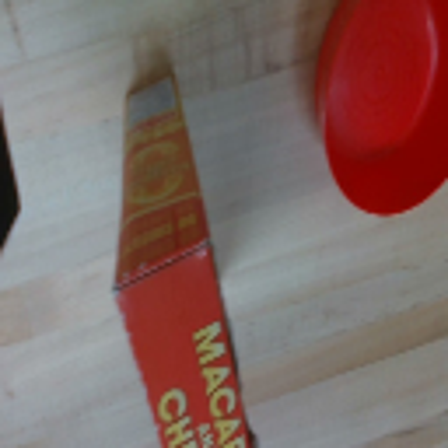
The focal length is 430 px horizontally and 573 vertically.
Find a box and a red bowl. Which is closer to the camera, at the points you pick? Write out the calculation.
Box: at (169, 302), depth: about 15.1 cm
Red bowl: at (383, 68), depth: about 32.9 cm
Compare the depths: 15.1 < 32.9
Closer to the camera: box
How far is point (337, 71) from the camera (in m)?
0.319
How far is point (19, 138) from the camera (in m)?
0.277
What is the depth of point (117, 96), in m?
0.283
